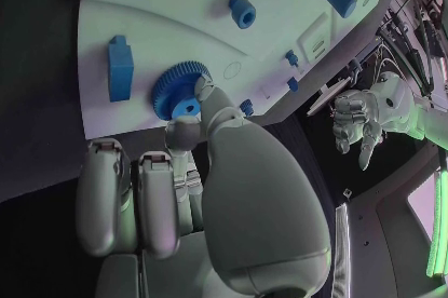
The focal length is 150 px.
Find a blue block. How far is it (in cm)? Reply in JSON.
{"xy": [121, 66], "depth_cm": 5.8}
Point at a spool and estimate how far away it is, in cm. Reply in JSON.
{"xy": [243, 10], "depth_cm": 6.7}
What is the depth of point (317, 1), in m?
0.108
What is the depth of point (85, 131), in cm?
10.5
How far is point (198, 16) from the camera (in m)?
0.075
